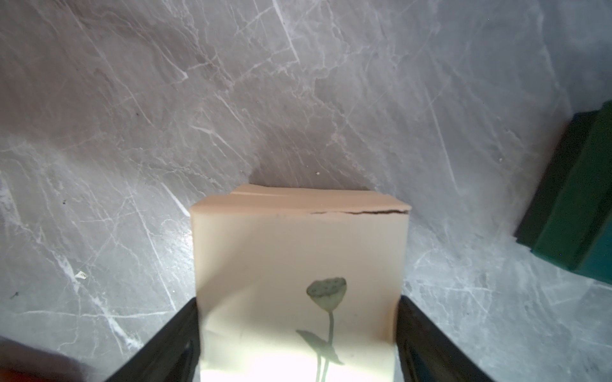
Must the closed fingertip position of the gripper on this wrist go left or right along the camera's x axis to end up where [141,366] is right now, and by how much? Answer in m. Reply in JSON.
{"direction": "left", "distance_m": 0.045}

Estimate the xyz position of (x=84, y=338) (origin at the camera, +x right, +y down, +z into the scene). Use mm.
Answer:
(-163, 108, 162)

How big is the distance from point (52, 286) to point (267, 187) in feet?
0.57

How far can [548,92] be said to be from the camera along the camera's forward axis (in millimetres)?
129

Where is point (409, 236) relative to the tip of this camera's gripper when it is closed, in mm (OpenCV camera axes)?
(73, -20, 49)

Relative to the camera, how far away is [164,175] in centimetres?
14.2

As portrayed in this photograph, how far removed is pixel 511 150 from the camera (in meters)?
0.13

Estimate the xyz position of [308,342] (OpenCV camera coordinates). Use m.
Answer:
(0.004, 0.062, 0.091)

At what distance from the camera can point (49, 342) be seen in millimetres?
163

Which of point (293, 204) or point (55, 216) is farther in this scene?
point (55, 216)

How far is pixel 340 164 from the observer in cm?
13.8

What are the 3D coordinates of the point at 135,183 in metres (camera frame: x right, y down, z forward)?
(-0.109, -0.002, 0.143)

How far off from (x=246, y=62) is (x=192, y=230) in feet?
0.32

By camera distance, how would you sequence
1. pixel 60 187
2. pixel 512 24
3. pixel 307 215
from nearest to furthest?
pixel 307 215, pixel 512 24, pixel 60 187

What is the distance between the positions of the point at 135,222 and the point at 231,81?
0.11 m

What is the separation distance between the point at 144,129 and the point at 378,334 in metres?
0.17

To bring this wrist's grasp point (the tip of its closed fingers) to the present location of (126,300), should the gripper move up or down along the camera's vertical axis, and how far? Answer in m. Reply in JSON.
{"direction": "down", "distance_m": 0.027}

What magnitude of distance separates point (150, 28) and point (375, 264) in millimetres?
174

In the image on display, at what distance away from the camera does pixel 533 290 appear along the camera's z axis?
14.7cm

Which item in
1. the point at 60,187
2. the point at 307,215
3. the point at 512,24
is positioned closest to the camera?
the point at 307,215

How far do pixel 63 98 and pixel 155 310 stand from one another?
146mm

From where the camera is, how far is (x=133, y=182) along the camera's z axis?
143 millimetres

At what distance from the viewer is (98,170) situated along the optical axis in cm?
14.3

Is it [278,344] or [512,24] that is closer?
[278,344]

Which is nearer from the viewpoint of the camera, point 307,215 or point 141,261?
point 307,215

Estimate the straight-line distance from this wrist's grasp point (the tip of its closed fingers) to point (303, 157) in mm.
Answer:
81

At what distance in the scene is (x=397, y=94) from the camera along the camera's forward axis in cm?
13.1
